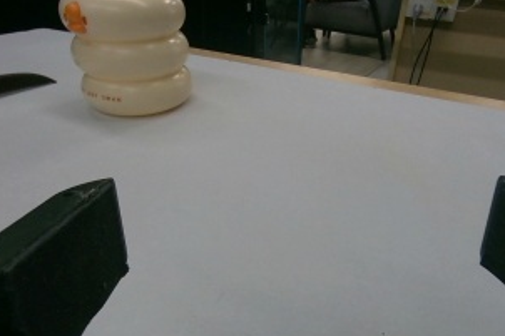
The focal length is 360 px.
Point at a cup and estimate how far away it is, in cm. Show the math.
Location: (132, 54)
Edges: (72, 56), (186, 56)
Size in the image = 186 − 72 = 114 px
Real size ≈ 9.5 cm
Depth = focal length × real size / size in the image = 360 × 9.5 / 114 = 30.0 cm
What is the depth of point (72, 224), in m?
0.069
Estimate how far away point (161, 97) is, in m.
0.331
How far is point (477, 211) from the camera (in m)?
0.228
